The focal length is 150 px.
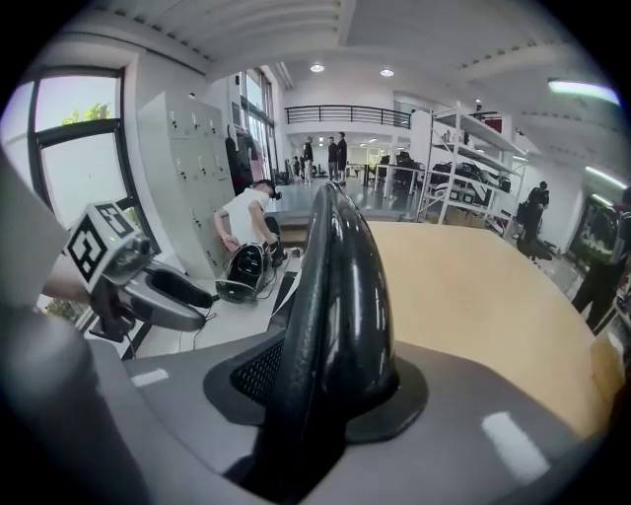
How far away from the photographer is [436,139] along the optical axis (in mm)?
3941

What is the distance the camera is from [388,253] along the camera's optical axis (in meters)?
0.389

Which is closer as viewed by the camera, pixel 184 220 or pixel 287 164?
pixel 184 220

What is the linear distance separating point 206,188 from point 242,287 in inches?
42.13

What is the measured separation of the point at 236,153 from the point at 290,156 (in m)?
4.119

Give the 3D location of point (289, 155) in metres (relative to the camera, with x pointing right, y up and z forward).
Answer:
(-1.057, 4.067, 5.248)

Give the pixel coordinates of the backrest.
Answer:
[339,287]

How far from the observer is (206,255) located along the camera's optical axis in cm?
131.2

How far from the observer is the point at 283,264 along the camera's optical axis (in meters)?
1.636

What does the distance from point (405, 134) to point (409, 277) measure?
8456 mm

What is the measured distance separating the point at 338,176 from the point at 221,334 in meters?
5.268

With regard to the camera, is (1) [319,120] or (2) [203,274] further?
(1) [319,120]

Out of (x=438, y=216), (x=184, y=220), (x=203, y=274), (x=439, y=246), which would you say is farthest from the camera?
(x=438, y=216)

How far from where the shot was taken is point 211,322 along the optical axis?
1.103 meters

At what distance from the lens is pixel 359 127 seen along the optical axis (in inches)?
203.57

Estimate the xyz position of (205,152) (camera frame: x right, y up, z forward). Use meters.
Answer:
(-1.111, 1.058, 1.120)

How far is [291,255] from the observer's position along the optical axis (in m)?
1.736

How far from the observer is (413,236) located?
47.7 centimetres
